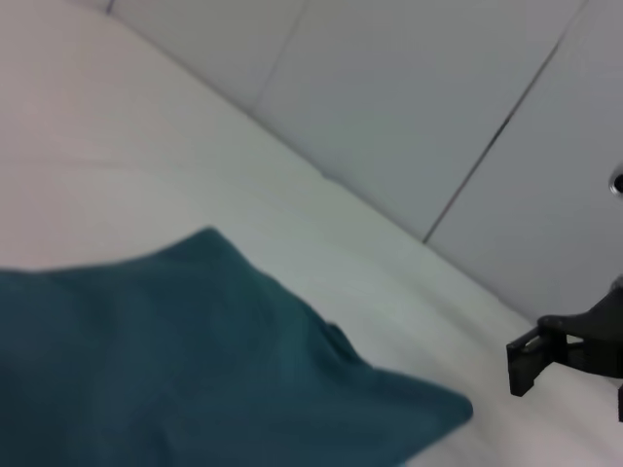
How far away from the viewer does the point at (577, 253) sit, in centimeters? 83
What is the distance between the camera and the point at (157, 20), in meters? 1.12
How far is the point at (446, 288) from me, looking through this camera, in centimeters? 78
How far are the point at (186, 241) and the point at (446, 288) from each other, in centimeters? 40
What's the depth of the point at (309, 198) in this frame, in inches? 32
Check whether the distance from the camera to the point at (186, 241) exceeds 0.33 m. yes
